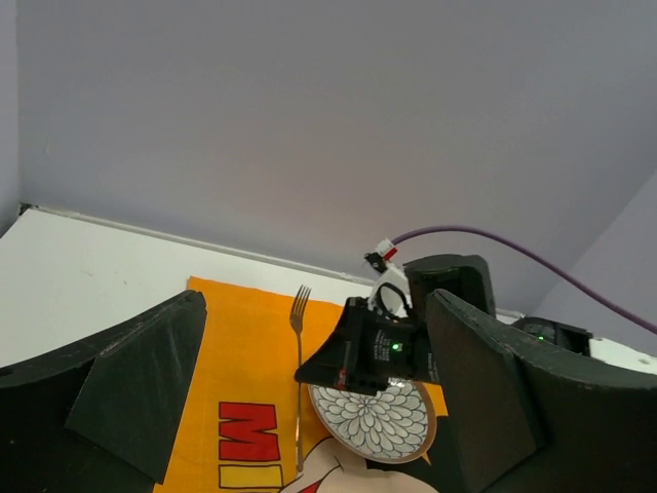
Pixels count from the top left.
Tell me how far into the scene point (54, 115) sits, measured from the camera. Answer in metres. No need to be exact. Return JSON. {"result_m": 0.62}
Say the depth of point (581, 261). Answer in metres. No need to be exact. Return JSON. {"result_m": 0.98}
Quick one: depth of point (337, 101), in metres? No need to be exact. Return JSON. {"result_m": 0.67}
Point (41, 350) vs point (604, 49), which is nearer the lens? Return JSON. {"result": "point (41, 350)"}
Is distance camera to point (88, 201) smaller than 0.4 m? Return JSON. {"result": false}
Using depth, how far is point (604, 49) from point (581, 261), in metres? No need to be exact. Return JSON. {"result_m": 0.50}
Estimate the camera's range to point (473, 223). Answer in metres. No need to be exact. Return JSON. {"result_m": 0.87}
